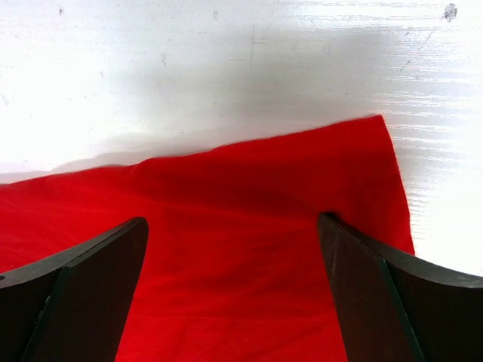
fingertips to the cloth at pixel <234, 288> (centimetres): 6.1
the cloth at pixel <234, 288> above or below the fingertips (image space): below
